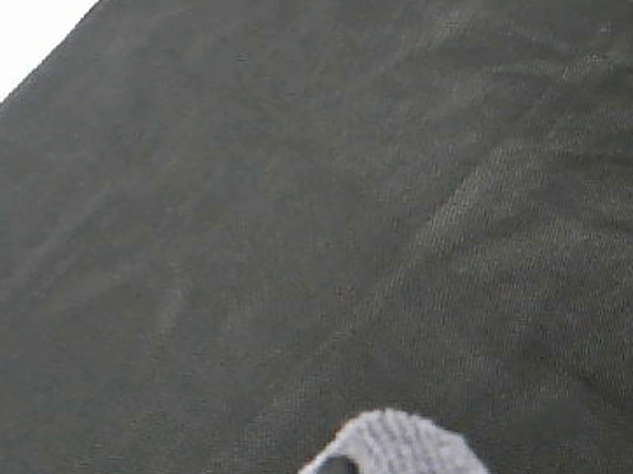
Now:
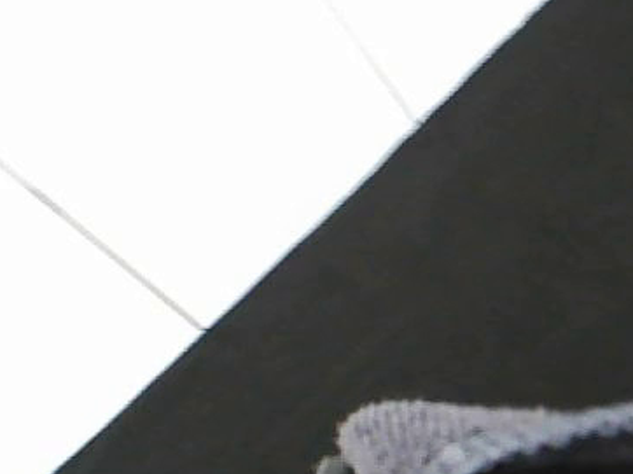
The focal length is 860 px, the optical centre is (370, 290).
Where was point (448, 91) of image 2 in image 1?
out of view
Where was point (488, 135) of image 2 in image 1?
[186, 0]
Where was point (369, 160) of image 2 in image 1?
[59, 26]
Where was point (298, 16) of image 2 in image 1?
out of view
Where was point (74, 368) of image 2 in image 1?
out of view
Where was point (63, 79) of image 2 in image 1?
out of view
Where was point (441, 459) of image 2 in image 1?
moved
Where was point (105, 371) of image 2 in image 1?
out of view
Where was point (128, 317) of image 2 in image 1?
out of view
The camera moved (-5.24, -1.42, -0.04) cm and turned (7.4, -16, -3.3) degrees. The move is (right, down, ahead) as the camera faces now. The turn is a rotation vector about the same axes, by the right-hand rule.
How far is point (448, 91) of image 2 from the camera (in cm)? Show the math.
Same point in image 1: out of view, so can't triangulate
Depth ≈ 116.6 cm
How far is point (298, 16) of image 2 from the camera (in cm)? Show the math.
Same point in image 1: out of view, so can't triangulate
Depth ≈ 103.0 cm
